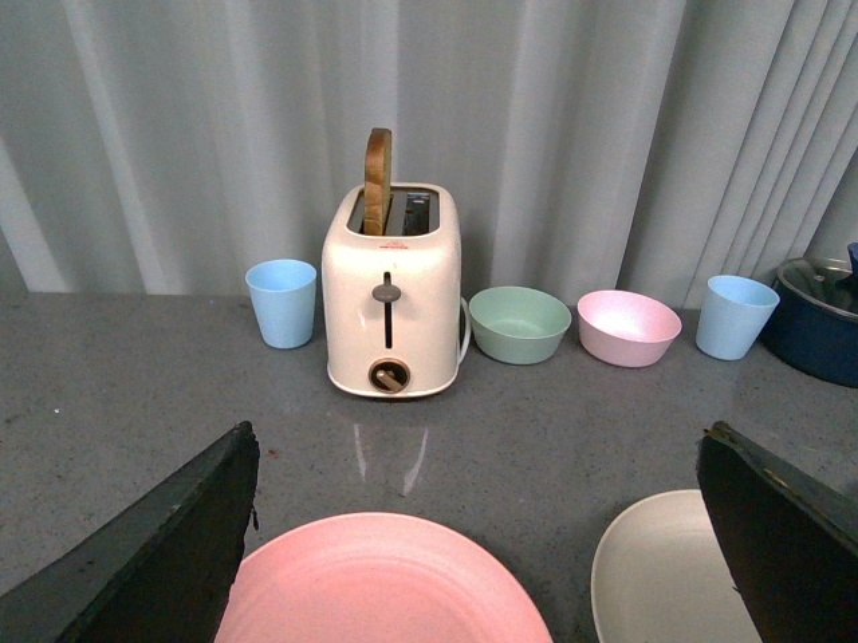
### how far is the pink plate at 353,576 in front of gripper along the direction its pointing
[centimeters] Number only.
16.5

### How much do the fingers need to go left or right to get in line with the pink plate at 353,576, in centimeters? Number only. Count left as positive.
+6.3

